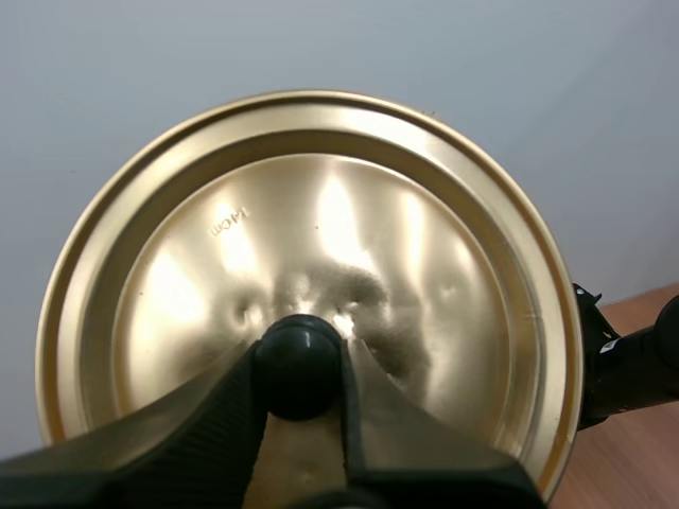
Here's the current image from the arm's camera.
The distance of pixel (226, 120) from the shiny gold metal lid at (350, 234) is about 5.9 cm.
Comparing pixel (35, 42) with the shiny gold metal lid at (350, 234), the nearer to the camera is the shiny gold metal lid at (350, 234).
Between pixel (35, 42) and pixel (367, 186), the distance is 29.9 cm.
